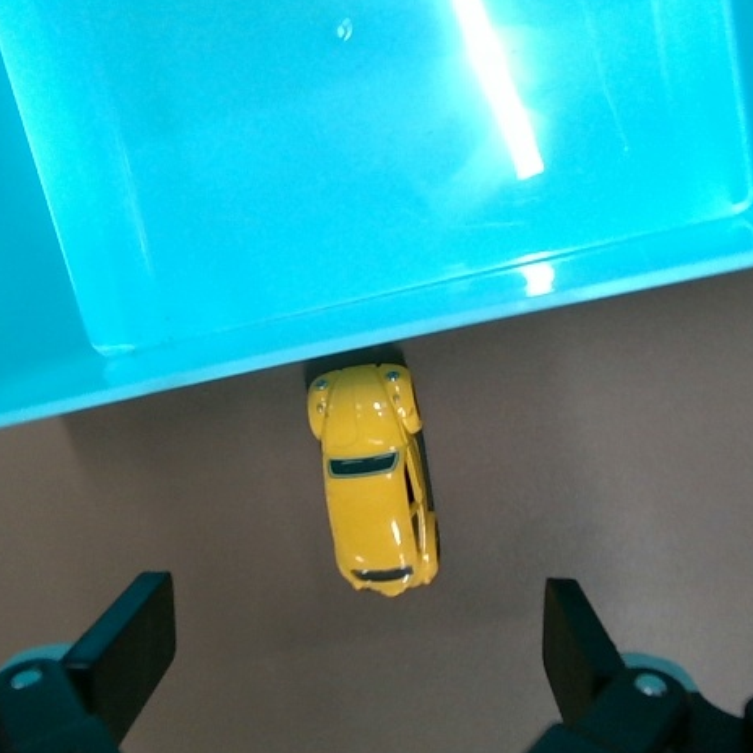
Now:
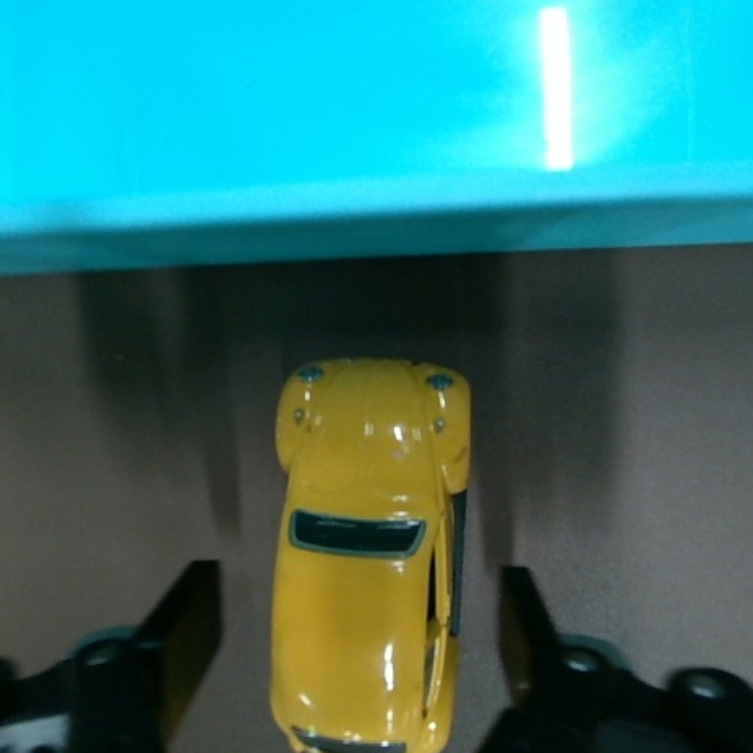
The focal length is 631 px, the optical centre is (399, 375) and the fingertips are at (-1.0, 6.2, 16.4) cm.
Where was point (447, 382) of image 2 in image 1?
[396, 374]
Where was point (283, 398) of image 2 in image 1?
[309, 400]
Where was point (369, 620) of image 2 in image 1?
[379, 509]
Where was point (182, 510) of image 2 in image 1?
[263, 473]
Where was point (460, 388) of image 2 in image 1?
[405, 377]
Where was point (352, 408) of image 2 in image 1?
[348, 398]
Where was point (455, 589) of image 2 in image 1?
[425, 484]
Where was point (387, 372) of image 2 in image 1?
[363, 375]
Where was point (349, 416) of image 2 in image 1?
[347, 402]
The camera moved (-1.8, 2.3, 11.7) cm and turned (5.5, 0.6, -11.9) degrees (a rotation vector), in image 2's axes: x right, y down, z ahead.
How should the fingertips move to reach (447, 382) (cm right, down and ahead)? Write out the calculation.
Match in image 1: (396, 374)
Lens distortion: small
Without the rotation = (396, 374) rotated by (-5.5, -0.6, 11.9) degrees = (383, 433)
Shift in x = 383 − 447 = -64 px
Pixels from centre = 383 − 399 = -16 px
Depth = (focal length × move right − pixels from centre × move ahead) / shift = (631 × (-1.8) − (-16) × 11.7) / (-64) = (-1135.8 − (-187.2)) / (-64) = -948.6 / (-64) = 14.8 cm
Right of the camera = (x − centre x) × depth / focal length = (447 − 399) × 14.8 / 631 = 1.1 cm
Down from the camera = (y − centre y) × depth / focal length = (382 − 375) × 14.8 / 631 = 0.2 cm
Offset = (right, down, depth) − fingertips = (1.1, 0.2, 14.8) − (-1.0, 6.2, 16.4) = (2.1, -6.0, -1.6) cm
Between the fingers? no
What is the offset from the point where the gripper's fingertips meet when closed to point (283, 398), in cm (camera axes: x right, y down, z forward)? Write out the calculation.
Match in image 1: (309, 400)
Lens distortion: small
Without the rotation = (309, 400) rotated by (-5.5, -0.6, 11.9) degrees = (292, 441)
Shift in y = 441 − 398 = 43 px
Pixels from centre = 441 − 375 = 66 px
Depth = (focal length × move down − pixels from centre × move ahead) / shift = (631 × 2.3 − 66 × 11.7) / 43 = (1451.3 − 772.2) / 43 = 679.1 / 43 = 15.8 cm
Right of the camera = (x − centre x) × depth / focal length = (283 − 399) × 15.8 / 631 = -2.9 cm
Down from the camera = (y − centre y) × depth / focal length = (398 − 375) × 15.8 / 631 = 0.6 cm
Offset = (right, down, depth) − fingertips = (-2.9, 0.6, 15.8) − (-1.0, 6.2, 16.4) = (-1.9, -5.6, -0.6) cm
Between the fingers? no
